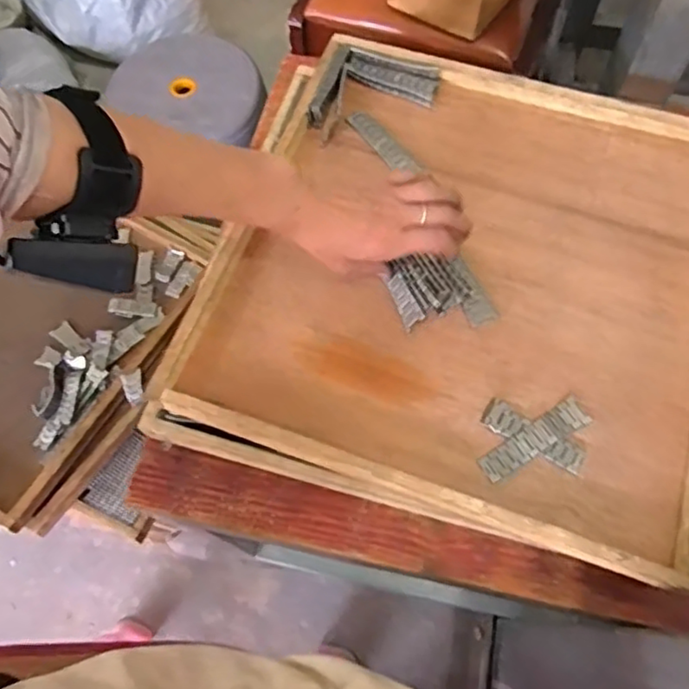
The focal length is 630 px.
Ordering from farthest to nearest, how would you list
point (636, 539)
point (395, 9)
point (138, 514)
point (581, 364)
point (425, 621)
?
point (425, 621) → point (395, 9) → point (138, 514) → point (581, 364) → point (636, 539)

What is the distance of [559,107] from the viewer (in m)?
0.585

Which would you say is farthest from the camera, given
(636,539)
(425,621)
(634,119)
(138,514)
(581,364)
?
(425,621)

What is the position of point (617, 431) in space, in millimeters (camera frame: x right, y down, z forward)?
(202, 64, 469)

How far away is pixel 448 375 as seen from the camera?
49.1cm

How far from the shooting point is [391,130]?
0.596m

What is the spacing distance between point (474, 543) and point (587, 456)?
106mm

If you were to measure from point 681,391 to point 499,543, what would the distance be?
0.180 m

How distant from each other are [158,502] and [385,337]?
222 mm

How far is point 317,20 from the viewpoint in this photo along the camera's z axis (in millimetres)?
876

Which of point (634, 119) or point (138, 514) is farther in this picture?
point (138, 514)

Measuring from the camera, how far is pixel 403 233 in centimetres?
45.0

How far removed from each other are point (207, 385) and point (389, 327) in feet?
0.491

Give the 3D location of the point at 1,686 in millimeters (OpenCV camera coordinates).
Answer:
(-223, 222, 423)

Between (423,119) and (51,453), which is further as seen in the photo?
(51,453)

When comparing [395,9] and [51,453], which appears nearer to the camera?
[51,453]

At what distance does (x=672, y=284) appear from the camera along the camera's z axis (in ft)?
1.704

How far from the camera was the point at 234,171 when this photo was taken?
0.400m

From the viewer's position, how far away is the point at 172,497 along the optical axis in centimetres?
50.4

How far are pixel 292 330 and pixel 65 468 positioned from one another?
0.388m

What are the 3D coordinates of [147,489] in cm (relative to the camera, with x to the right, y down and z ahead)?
(-15.6, 11.4, 50.8)

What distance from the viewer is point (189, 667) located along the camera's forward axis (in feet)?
1.451

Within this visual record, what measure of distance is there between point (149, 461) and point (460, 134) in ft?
1.320
